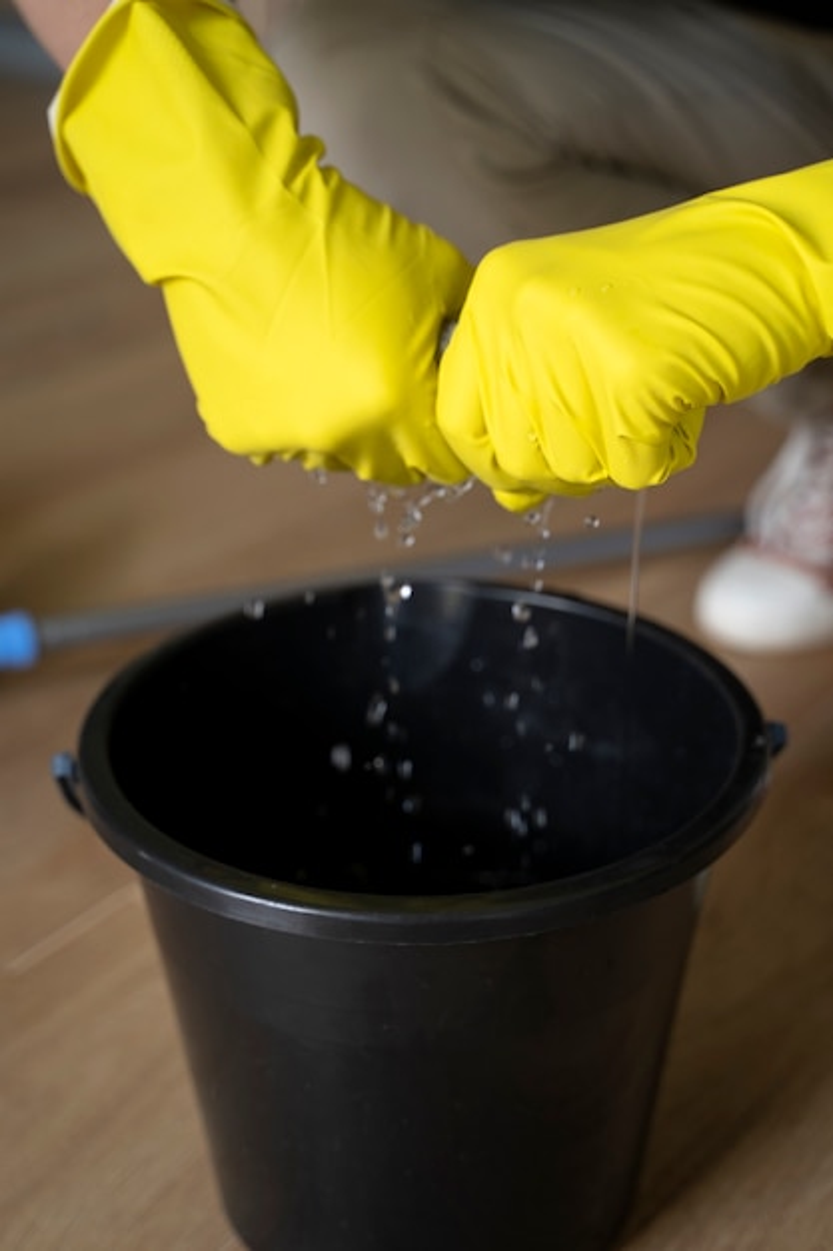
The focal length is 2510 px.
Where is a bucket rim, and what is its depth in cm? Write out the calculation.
Pixel: (424, 908)
Edges: (100, 830), (760, 800)
Size in pixels = √((760 - 100)² + (830 - 800)²) = 661 px
Actual size ≈ 27.4 cm
Depth = focal length · actual size / size in pixels = 2510 · 27.4 / 661 = 104.0 cm
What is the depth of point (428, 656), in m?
1.292
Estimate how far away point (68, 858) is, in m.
1.484
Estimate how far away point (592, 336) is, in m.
1.019
